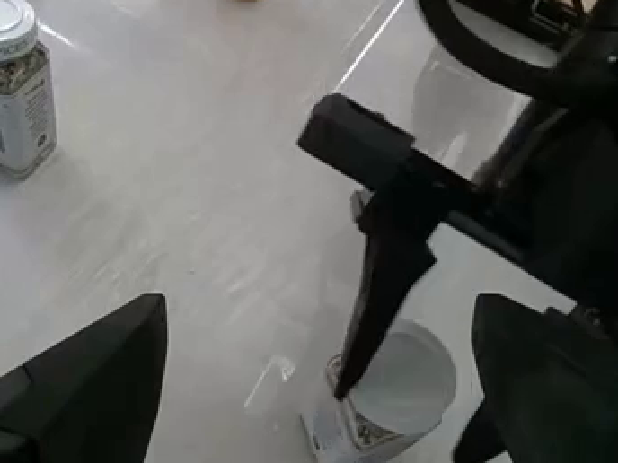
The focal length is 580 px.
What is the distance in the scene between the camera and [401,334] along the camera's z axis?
0.829 ft

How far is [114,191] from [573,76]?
290mm

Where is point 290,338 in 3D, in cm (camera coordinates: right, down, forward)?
(-1.2, 6.5, 35.4)

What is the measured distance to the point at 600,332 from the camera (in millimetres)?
211

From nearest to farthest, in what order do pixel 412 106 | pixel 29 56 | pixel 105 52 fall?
pixel 29 56 < pixel 105 52 < pixel 412 106

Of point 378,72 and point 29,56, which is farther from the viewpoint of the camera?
point 378,72

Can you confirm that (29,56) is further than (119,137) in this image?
No

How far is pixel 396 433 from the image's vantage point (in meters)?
0.24

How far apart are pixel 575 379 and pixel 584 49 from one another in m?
0.15

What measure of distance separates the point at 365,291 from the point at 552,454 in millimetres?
132

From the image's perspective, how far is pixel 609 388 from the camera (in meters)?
0.07

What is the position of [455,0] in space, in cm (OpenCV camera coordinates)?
(15.9, -25.3, 64.3)

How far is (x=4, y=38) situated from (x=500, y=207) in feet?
0.83

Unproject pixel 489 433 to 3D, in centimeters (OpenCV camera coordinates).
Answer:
(7.0, 7.9, 23.2)

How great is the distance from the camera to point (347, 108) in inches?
7.56

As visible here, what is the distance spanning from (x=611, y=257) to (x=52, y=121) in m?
0.34

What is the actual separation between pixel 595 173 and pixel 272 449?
8.85 inches

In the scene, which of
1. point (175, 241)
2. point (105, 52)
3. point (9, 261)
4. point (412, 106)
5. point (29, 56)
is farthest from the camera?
point (412, 106)

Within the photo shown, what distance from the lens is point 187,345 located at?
334mm

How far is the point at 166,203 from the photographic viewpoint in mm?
385

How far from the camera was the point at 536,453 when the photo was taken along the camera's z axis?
0.293ft

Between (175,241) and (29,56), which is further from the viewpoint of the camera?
(175,241)

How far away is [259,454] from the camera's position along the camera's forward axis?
31.0 cm
